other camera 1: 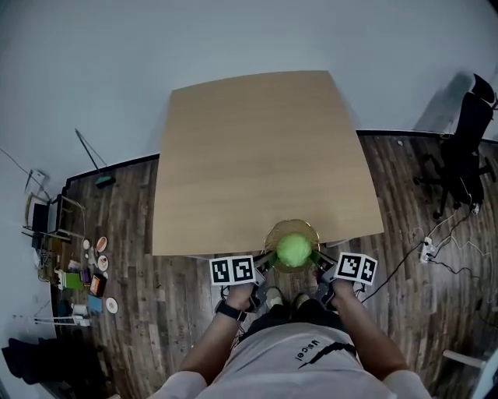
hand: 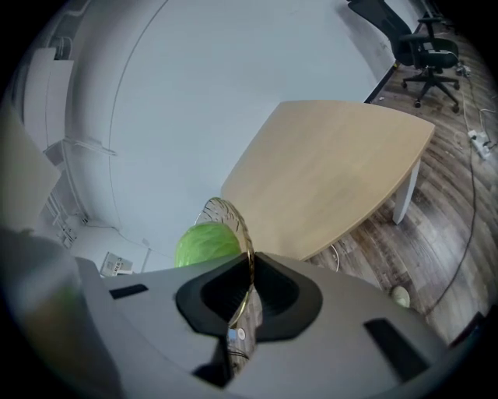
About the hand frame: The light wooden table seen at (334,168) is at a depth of 245 millimetres.
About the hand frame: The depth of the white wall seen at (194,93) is 655 millimetres.
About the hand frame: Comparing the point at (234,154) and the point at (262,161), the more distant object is the point at (234,154).
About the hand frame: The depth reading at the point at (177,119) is 751 millimetres.
